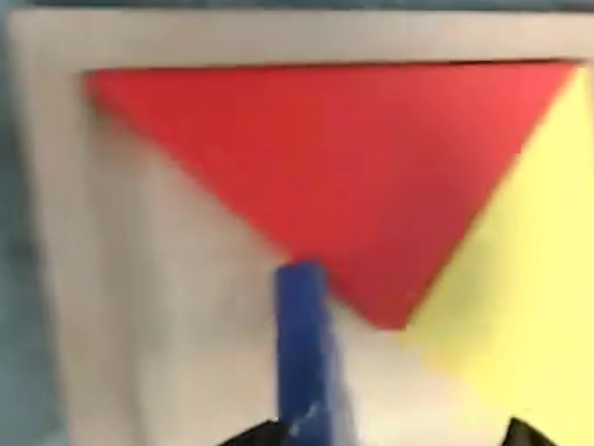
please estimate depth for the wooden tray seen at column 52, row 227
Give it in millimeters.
134 millimeters.
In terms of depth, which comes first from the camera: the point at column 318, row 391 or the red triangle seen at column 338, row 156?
The point at column 318, row 391.
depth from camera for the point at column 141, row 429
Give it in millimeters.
140 millimeters.
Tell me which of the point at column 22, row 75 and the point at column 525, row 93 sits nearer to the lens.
The point at column 22, row 75.
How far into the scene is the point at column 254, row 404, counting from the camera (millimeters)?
149 millimeters.
